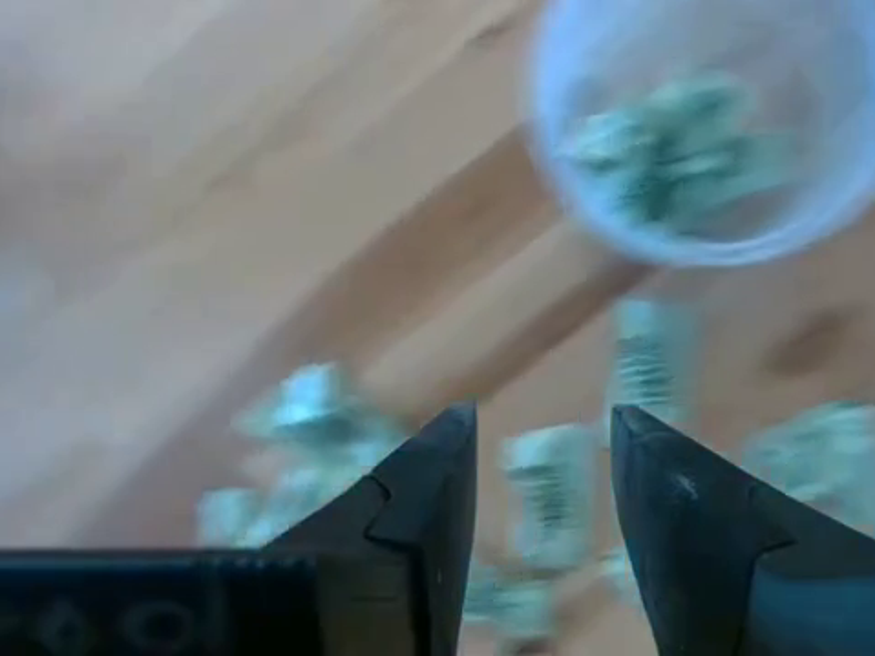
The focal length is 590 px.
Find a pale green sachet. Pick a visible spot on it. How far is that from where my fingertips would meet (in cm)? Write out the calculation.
Where the fingertips would meet: pixel (552, 436), depth ≈ 11.0 cm
Pale green sachet: pixel (548, 455), depth ≈ 25.0 cm
Forward = object depth - fingertip depth = 25.0 - 11.0 = 14.0 cm
Right of the fingertips ≈ 1.2 cm
Down from the fingertips ≈ 3.3 cm
Straight-line distance = sqrt(forward^2 + right^2 + down^2) = sqrt(14.0^2 + 1.2^2 + 3.3^2) = 14.4 cm
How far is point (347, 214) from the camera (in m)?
0.26
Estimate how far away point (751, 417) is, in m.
0.25
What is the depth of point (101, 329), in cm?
27.2
